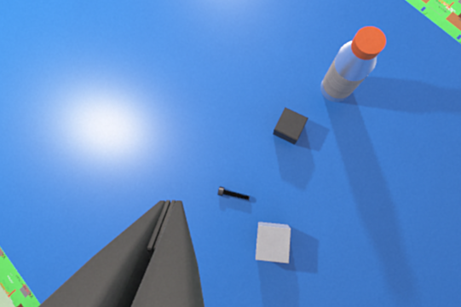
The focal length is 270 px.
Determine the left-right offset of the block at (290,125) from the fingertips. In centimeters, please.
The side-to-side move that centers the gripper on the block at (290,125) is 9.3 centimeters to the right.
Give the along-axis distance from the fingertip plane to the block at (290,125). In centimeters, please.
The forward distance from the fingertips along the approach axis to the block at (290,125) is 21.3 centimeters.
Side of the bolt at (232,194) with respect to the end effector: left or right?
Relative to the gripper, the bolt at (232,194) is on the right.
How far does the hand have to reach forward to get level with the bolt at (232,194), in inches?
Looking down the gripper's axis, the fingertips are behind the bolt at (232,194) by 7.2 inches.
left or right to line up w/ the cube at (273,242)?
To reach the cube at (273,242), the hand has to go right.
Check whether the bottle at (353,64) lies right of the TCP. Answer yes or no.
Yes.
